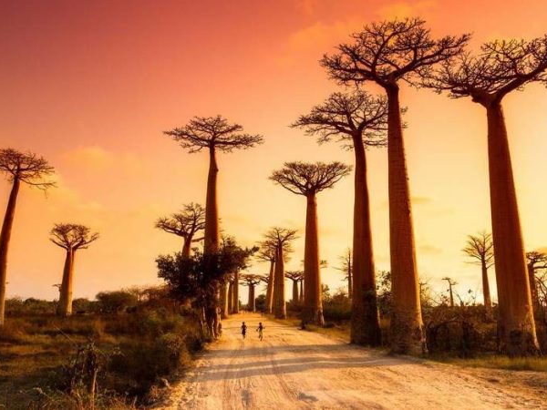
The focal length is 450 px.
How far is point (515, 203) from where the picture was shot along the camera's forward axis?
13954 mm

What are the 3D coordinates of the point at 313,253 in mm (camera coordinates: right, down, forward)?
(2565, 3163, 28921)

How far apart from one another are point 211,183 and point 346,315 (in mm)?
15110

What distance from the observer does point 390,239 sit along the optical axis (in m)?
14.1

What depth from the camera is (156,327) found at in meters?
18.2

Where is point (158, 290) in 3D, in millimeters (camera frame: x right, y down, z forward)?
(-9214, 6815, 35686)

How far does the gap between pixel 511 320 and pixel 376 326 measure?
495cm

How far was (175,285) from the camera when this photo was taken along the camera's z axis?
17952 mm

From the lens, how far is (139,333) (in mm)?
19624

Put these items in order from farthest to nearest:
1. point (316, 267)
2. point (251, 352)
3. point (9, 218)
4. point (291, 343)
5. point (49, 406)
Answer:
point (316, 267)
point (9, 218)
point (291, 343)
point (251, 352)
point (49, 406)

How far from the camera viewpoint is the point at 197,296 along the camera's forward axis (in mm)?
17765

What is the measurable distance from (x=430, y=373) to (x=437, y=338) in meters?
5.85

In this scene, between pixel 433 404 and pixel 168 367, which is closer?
pixel 433 404

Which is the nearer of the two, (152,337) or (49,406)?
(49,406)

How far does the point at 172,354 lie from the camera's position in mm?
11554

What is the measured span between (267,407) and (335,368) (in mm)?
3822

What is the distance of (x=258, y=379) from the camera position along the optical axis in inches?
351

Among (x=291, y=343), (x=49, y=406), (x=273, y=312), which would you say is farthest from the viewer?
(x=273, y=312)

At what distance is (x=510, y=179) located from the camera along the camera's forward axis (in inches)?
558

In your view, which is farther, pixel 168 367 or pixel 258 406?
pixel 168 367

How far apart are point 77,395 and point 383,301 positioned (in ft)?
42.2

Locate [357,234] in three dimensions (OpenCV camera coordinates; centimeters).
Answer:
(345, 122, 1828)

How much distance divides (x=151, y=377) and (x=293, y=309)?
3563 cm
